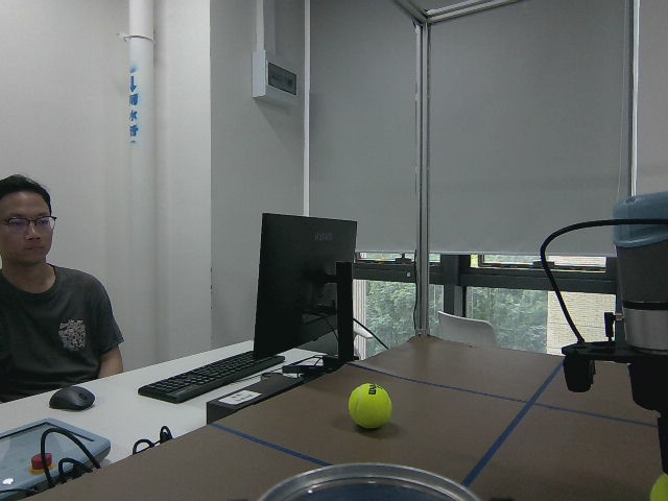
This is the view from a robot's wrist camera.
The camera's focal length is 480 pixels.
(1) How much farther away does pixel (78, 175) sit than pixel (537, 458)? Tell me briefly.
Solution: Pixel (78, 175) is more remote from the camera than pixel (537, 458) by 1.715 m.
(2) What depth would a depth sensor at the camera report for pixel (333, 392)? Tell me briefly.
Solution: The depth of pixel (333, 392) is 0.919 m.
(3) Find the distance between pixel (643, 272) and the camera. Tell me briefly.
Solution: The range from the camera to pixel (643, 272) is 0.458 m.
